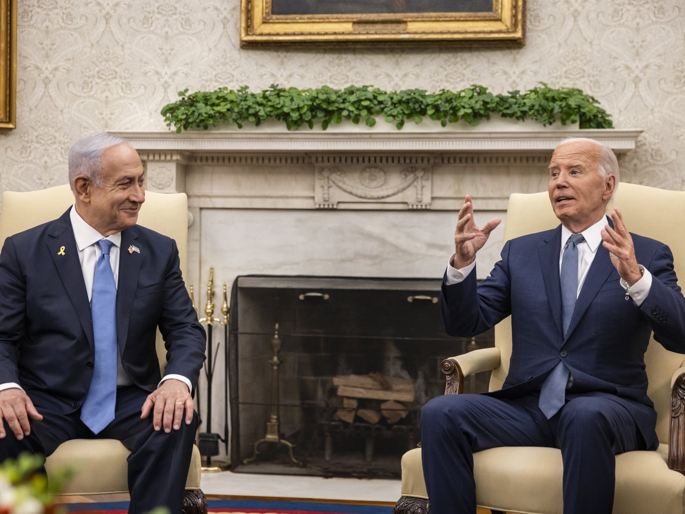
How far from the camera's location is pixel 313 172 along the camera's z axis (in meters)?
3.82

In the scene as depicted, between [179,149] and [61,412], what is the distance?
1.84 meters

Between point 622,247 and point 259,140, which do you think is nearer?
point 622,247

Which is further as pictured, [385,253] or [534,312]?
[385,253]

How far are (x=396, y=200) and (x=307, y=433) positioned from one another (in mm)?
1289

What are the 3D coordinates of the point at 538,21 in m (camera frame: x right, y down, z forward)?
(1.00, -1.20, 3.81)

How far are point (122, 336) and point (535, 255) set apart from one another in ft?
4.32

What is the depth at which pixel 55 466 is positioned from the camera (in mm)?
1966

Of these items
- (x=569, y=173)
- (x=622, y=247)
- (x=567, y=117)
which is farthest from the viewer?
(x=567, y=117)

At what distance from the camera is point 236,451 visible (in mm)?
3803

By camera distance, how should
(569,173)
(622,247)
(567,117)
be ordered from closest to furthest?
(622,247)
(569,173)
(567,117)

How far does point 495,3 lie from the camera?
378 centimetres

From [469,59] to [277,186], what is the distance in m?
1.19

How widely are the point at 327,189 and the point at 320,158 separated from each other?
166mm

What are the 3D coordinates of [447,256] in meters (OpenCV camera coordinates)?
(0.54, 0.00, 3.80)

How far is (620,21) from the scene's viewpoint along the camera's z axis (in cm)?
376

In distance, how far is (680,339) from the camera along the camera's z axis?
6.78ft

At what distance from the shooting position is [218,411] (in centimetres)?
391

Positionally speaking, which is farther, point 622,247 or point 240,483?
point 240,483

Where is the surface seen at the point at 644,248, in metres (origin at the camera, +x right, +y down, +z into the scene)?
(0.92, -0.03, 2.29)

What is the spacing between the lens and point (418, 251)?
3830 millimetres

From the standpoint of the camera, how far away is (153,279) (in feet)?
7.59

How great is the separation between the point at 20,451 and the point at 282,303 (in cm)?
197
